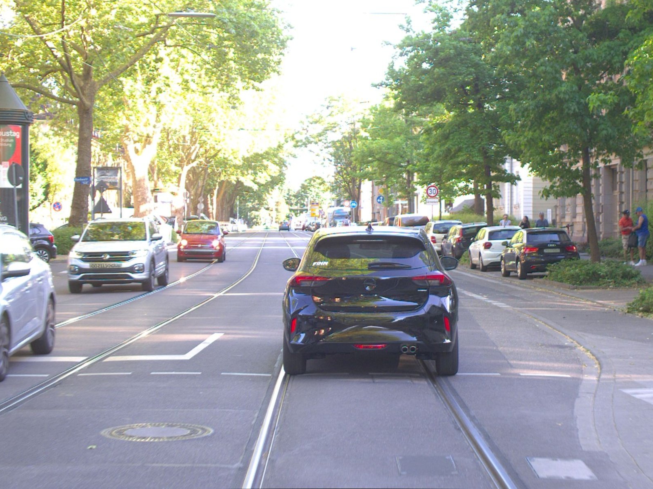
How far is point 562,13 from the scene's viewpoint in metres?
31.5

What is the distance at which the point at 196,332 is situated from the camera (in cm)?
1798

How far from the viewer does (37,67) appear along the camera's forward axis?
195 feet

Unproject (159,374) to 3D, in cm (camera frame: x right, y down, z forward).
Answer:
(-158, 123, 1330)

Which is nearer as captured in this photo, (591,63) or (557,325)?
(557,325)

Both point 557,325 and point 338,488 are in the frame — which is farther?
point 557,325

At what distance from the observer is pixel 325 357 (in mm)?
13225

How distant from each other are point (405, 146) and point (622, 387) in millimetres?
65435

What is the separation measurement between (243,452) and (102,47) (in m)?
51.4

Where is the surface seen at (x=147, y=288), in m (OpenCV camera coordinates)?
(-3.59, 0.88, 28.03)

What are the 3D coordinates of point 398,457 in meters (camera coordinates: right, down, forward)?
(0.46, 1.35, 8.90)

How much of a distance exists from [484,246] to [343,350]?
3491cm

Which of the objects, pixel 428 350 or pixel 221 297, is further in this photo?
pixel 221 297

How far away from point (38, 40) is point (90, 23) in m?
9.90

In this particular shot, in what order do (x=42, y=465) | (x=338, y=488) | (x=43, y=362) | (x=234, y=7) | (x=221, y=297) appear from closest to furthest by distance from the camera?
(x=338, y=488), (x=42, y=465), (x=43, y=362), (x=221, y=297), (x=234, y=7)

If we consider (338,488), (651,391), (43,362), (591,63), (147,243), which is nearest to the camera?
(338,488)

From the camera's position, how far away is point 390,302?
41.7ft

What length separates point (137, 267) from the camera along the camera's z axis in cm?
2925

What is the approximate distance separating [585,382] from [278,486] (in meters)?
5.83

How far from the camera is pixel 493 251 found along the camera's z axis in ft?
148

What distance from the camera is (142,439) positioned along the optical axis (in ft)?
31.5

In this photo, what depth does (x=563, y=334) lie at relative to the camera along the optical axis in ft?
61.3

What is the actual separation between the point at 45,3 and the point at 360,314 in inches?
1803
